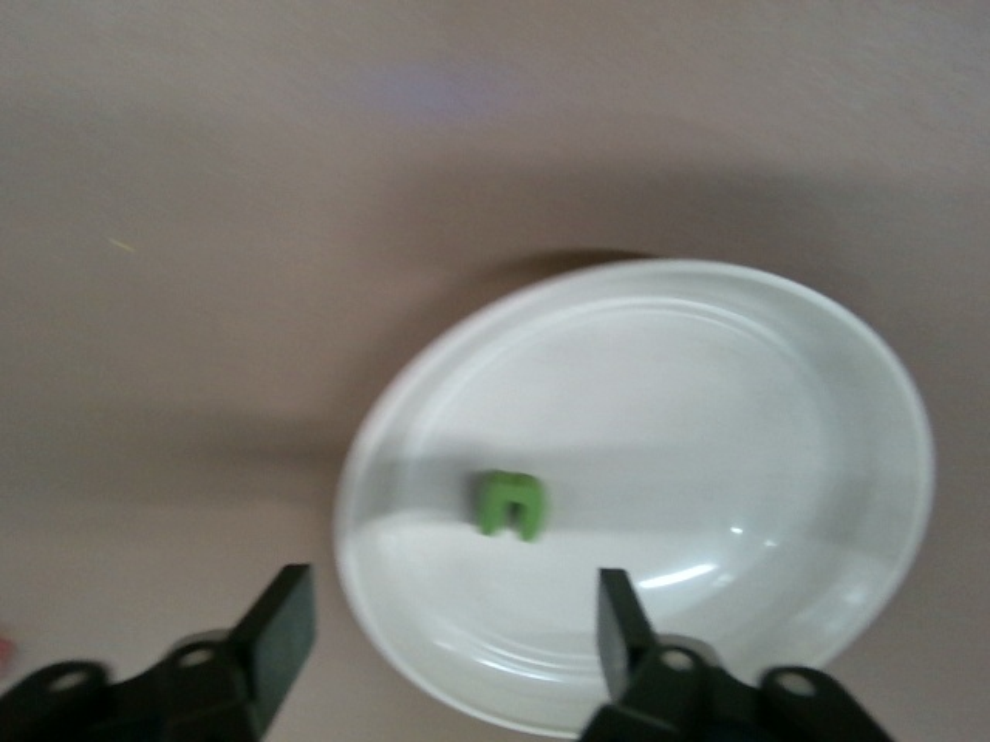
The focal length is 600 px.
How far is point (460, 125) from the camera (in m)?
0.168
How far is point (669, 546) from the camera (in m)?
0.227
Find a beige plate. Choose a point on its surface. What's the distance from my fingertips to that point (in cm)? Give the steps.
Where the fingertips would meet: pixel (459, 591), depth ≈ 16.4 cm
Beige plate: pixel (744, 402), depth ≈ 20.1 cm
Ahead = object depth − fingertip depth = 20.1 − 16.4 = 3.7 cm
Right of the fingertips ≈ 9.4 cm
Down from the fingertips ≈ -5.0 cm
Straight-line distance = √(ahead² + right² + down²) = √(3.7² + 9.4² + (-5.0)²) = 11.3 cm
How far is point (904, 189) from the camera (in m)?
0.181
